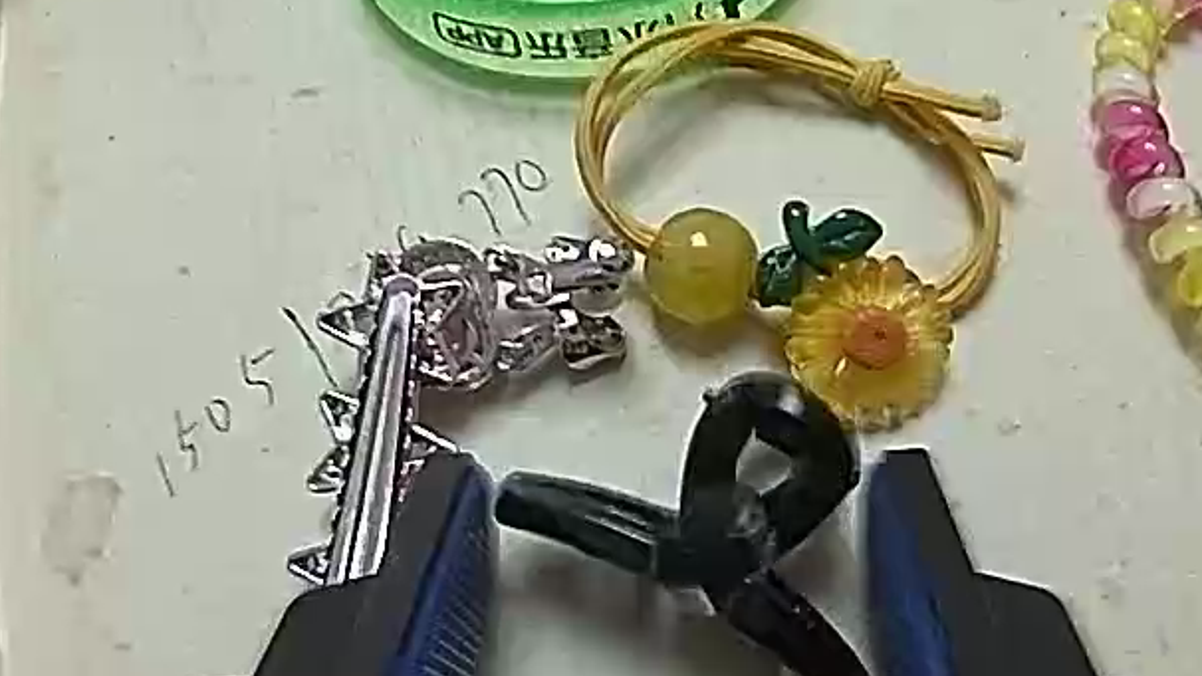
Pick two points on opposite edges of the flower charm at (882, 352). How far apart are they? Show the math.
Actual span ≈ 2.0 cm
Edge pixels: (810, 280), (929, 399)
Span in the image = √((929 − 810)² + (399 − 280)²) = 168 px
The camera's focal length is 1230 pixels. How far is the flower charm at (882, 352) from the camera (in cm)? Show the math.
Depth = focal length × actual span ÷ span in the image = 1230 × 2.0 ÷ 168 = 14.6 cm
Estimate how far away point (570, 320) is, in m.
0.14
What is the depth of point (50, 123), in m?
0.17
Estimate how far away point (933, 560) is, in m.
0.10
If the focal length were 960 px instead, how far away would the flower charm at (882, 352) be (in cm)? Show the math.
Depth = focal length × actual span ÷ span in the image = 960 × 2.0 ÷ 168 = 11.4 cm
